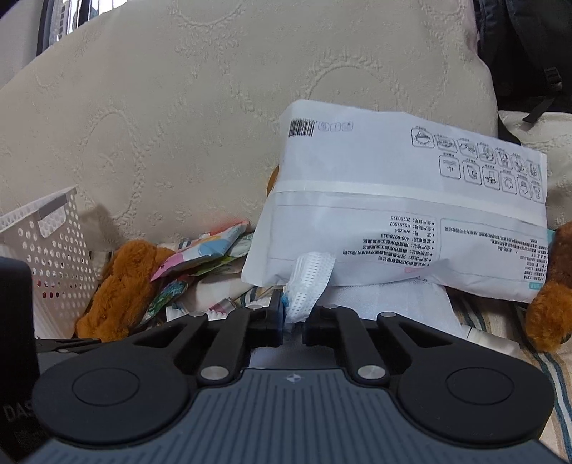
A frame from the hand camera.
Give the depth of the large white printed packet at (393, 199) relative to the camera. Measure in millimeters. 158 mm.
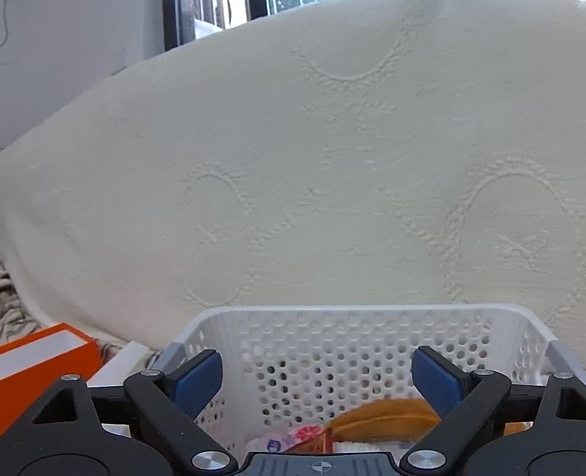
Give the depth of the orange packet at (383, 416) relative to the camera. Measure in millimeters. 311 mm.
